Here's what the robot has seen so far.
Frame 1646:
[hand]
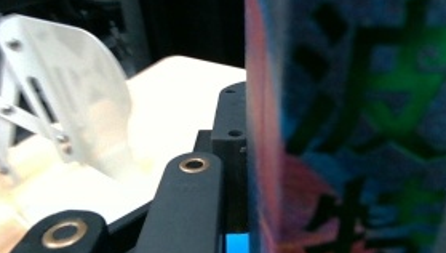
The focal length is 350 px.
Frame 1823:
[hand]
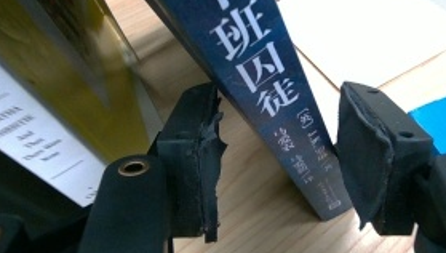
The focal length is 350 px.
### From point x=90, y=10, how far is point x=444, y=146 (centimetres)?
17.5 centimetres

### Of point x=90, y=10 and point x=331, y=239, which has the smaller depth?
point x=331, y=239

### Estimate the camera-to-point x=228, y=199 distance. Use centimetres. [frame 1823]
15.5 centimetres

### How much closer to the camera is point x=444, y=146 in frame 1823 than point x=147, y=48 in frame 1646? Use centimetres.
141.6 centimetres

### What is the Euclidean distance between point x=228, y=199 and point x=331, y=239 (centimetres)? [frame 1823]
4.7 centimetres

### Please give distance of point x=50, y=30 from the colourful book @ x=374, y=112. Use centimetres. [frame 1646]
30.0 centimetres

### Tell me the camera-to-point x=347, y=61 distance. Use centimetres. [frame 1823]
18.1 centimetres

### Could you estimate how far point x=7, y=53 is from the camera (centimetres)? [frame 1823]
7.6 centimetres

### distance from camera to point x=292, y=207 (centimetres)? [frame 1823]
14.6 centimetres

